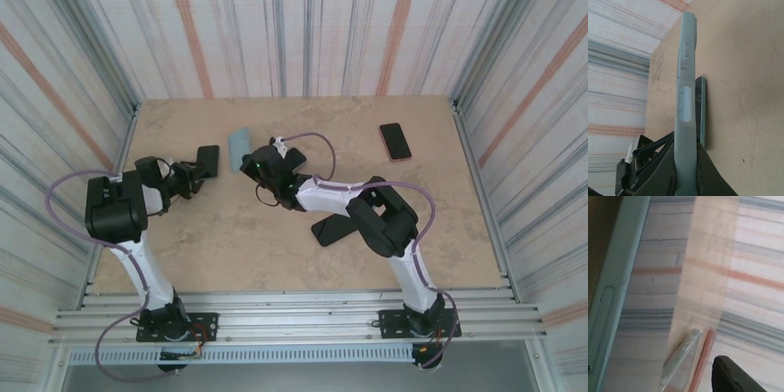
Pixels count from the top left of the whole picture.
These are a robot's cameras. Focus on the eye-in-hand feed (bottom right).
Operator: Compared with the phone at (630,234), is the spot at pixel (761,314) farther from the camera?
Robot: yes
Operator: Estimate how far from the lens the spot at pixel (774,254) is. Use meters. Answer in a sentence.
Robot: The camera is separated from the spot at pixel (774,254) by 0.625m.
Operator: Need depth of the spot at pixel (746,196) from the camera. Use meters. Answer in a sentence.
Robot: The spot at pixel (746,196) lies at roughly 0.501m from the camera.
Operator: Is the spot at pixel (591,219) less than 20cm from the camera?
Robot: yes
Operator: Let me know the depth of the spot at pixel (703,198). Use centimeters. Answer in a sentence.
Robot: The distance from the camera to the spot at pixel (703,198) is 24.0cm.
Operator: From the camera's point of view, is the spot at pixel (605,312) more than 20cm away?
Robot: no
